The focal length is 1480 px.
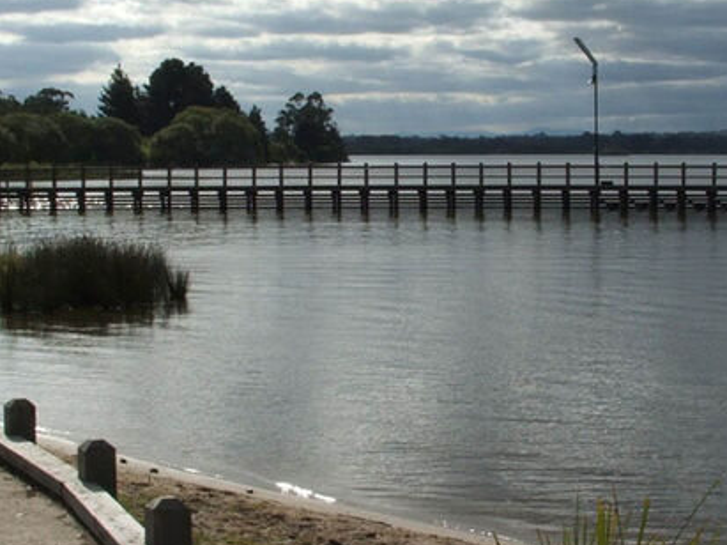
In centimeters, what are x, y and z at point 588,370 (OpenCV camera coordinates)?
(358, 157, 2367)

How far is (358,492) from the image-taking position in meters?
14.6

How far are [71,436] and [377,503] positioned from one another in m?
4.35

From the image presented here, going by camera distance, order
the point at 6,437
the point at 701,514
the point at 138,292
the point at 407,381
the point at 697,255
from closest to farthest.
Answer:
the point at 6,437 → the point at 701,514 → the point at 407,381 → the point at 138,292 → the point at 697,255

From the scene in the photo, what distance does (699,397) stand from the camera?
2117cm

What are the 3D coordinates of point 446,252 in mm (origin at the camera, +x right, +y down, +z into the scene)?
(2924, -716, 52128)

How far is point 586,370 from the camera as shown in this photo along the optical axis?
77.7ft

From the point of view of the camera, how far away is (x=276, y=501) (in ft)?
43.3

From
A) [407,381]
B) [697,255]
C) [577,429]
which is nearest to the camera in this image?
[577,429]

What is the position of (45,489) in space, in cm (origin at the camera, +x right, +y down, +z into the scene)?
(-205, 140, 962)

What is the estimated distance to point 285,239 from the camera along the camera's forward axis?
192ft

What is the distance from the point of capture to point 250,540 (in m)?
10.9

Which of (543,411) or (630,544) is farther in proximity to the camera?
(543,411)

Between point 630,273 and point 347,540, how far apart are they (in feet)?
108

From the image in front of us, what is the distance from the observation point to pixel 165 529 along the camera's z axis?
7621mm

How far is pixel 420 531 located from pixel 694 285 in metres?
28.3

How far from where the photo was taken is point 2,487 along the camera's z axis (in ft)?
31.7

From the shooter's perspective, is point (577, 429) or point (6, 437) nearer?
point (6, 437)

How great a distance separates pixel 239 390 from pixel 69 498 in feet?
39.7

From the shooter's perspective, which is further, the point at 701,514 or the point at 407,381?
the point at 407,381

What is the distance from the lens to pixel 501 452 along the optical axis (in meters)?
16.8

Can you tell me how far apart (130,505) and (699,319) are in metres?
22.2

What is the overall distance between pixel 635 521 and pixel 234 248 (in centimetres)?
4052
